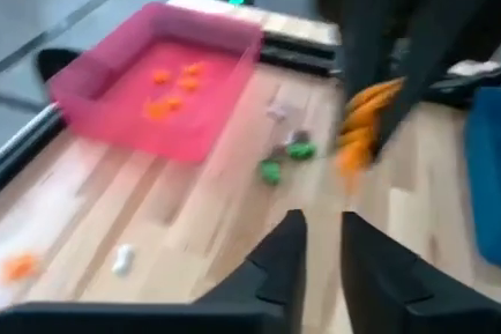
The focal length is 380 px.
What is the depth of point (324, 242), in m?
0.397
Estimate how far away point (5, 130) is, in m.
1.584
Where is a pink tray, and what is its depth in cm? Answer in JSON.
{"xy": [170, 37], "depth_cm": 60.9}
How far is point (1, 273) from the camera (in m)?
0.330
